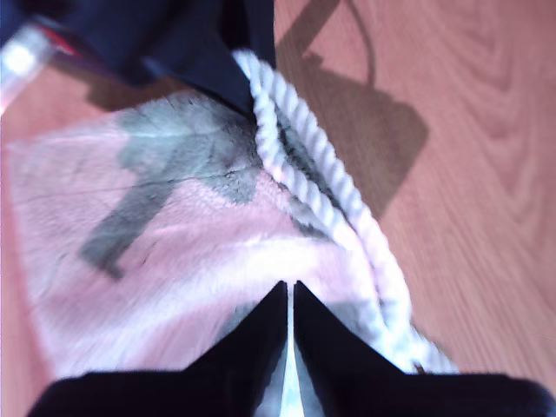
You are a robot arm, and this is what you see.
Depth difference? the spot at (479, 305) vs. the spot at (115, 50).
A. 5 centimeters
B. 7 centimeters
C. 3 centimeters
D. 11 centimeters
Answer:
D
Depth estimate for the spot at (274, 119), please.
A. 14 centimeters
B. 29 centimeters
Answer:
A
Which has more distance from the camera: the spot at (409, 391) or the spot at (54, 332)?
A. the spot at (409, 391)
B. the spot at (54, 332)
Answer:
B
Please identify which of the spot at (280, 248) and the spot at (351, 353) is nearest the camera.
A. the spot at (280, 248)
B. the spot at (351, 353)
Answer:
B
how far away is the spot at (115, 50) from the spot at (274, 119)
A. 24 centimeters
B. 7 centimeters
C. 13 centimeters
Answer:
B
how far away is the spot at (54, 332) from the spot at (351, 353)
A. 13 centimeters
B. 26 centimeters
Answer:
A
